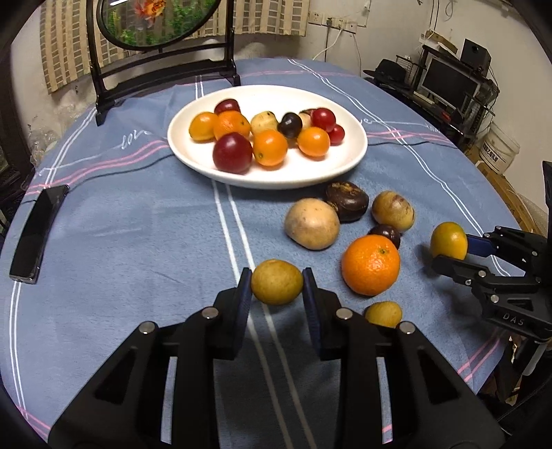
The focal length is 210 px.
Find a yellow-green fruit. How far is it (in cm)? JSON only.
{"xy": [276, 281], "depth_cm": 10.6}
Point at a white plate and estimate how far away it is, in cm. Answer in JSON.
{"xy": [254, 97], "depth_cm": 32.3}
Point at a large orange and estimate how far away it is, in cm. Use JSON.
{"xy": [371, 262], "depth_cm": 13.1}
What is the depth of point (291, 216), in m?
0.169
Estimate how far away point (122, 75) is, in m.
0.703
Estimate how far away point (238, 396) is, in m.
0.100
